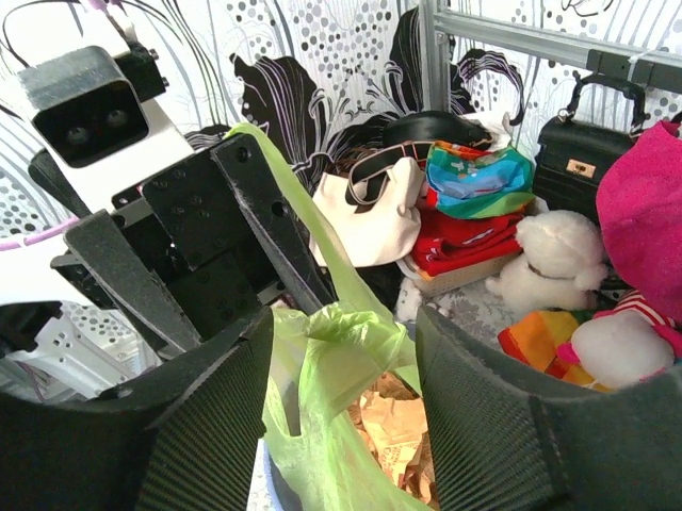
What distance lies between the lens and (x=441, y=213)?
0.805 meters

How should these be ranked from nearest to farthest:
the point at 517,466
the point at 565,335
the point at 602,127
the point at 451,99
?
1. the point at 517,466
2. the point at 602,127
3. the point at 565,335
4. the point at 451,99

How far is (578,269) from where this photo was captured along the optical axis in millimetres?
642

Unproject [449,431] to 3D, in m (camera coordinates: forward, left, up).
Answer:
(0.100, -0.026, -0.041)

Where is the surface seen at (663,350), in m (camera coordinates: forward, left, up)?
(0.565, -0.443, -0.124)

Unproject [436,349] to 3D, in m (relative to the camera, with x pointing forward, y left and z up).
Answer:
(0.113, -0.026, -0.024)

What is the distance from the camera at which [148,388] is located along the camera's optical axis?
0.076 m

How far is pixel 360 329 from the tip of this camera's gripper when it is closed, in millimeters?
14

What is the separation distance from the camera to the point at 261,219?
0.165 metres

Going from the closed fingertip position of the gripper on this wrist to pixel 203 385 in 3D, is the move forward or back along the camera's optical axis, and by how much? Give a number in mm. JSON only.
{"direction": "back", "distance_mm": 70}

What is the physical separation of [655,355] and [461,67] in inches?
24.91

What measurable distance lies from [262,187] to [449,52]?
84.9 centimetres

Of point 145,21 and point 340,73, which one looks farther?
point 340,73

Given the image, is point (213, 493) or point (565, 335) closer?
point (213, 493)

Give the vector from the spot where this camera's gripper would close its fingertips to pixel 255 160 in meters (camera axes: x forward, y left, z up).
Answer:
(0.018, 0.035, 0.059)

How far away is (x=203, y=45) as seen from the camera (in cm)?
69.4

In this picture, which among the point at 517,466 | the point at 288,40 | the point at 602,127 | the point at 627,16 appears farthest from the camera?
the point at 288,40

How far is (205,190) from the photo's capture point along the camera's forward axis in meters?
0.169

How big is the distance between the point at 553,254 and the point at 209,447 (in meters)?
0.667

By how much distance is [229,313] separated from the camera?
175 millimetres

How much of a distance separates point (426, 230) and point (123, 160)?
2.141 feet

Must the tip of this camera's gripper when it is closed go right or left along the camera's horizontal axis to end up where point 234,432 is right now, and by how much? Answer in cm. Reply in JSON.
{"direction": "left", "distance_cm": 2.6}

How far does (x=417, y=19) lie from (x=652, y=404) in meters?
0.963

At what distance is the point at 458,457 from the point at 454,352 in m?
0.023

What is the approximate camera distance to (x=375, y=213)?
83.7 cm

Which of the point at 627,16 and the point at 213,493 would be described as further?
the point at 627,16

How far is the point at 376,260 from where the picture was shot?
785mm
